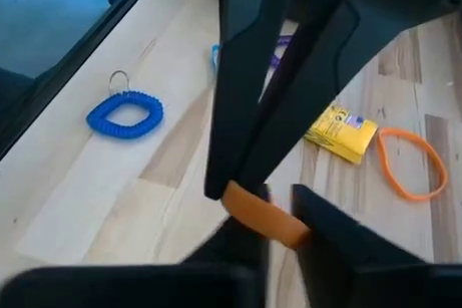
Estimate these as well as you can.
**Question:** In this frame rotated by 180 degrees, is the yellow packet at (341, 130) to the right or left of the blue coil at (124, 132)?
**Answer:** left

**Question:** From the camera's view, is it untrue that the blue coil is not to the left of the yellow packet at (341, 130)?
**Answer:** yes

